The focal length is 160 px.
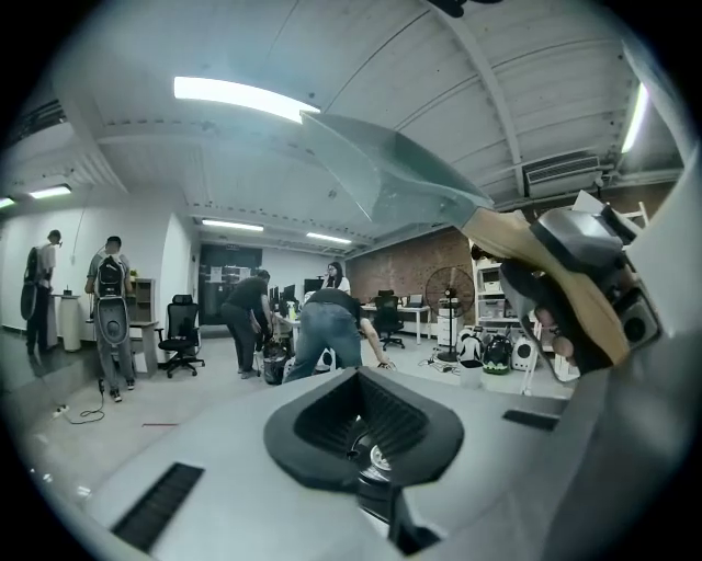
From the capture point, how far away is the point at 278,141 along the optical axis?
1435 millimetres

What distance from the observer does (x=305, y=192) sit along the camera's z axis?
2.498 meters

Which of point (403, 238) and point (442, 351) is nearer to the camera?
point (442, 351)

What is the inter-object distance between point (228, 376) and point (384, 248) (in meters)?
4.256

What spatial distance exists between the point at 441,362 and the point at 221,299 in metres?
5.125

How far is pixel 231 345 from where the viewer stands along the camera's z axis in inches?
108.08

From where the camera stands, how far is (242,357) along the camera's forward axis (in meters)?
1.689

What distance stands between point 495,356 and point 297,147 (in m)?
3.387

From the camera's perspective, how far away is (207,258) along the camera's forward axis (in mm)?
3551

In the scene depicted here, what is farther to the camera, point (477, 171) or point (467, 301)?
point (467, 301)

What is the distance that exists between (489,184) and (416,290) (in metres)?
2.546

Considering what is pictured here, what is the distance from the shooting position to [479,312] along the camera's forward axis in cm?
219.9

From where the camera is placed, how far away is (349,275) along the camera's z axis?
551.1 centimetres

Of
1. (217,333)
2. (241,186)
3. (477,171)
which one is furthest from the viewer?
(217,333)

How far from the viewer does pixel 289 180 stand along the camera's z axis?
7.051ft

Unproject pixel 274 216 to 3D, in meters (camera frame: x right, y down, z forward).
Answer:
(-1.688, -1.447, 3.183)

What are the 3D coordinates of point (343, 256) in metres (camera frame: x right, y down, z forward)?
(-0.348, -0.909, 5.415)

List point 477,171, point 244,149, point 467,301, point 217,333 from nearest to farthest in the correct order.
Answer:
1. point 244,149
2. point 477,171
3. point 467,301
4. point 217,333

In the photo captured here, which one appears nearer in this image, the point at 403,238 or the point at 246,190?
the point at 246,190

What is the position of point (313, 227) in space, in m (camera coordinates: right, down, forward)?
(-0.962, -1.335, 3.697)

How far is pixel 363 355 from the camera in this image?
8.639 ft

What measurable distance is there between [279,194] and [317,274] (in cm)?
285.7

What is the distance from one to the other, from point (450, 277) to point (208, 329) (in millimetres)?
5861
